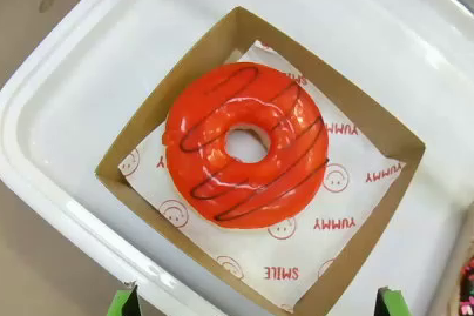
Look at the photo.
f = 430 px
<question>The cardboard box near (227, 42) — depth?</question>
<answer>244mm</answer>
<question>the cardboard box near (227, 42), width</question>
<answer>146mm</answer>
